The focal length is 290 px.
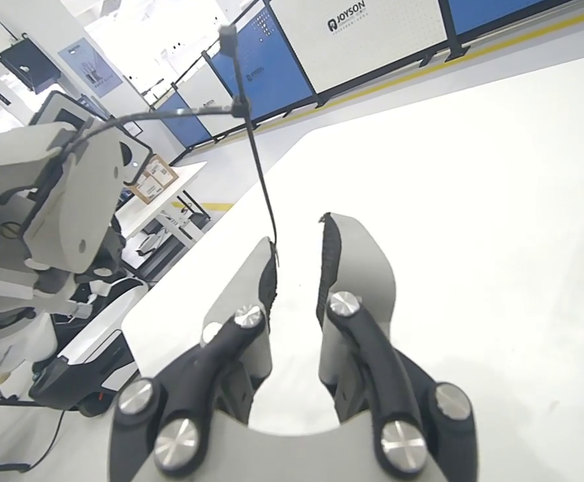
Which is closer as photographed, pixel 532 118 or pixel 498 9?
pixel 532 118

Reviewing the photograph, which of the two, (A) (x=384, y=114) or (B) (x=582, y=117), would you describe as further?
(A) (x=384, y=114)

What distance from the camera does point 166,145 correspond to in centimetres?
447.3

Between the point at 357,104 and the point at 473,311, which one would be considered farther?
the point at 357,104

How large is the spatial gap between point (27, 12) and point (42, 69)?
50.4cm

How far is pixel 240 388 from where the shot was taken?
3.17 inches

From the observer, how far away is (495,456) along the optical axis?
14.5cm

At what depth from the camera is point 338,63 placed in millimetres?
2563

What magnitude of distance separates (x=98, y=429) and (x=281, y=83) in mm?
3204

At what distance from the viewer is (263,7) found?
259.0 cm

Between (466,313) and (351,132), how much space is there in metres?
0.422

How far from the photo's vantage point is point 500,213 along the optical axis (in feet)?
0.789

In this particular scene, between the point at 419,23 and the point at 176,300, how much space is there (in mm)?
2474

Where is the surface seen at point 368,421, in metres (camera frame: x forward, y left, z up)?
(0.064, -0.017, -0.040)

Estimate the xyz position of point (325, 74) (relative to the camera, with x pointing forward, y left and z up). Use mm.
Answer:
(2732, -330, 1586)

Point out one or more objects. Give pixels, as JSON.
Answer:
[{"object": "black zip tie", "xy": [259, 174]}]

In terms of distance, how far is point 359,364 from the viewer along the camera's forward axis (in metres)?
0.075

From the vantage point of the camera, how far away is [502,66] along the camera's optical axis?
1.570 meters
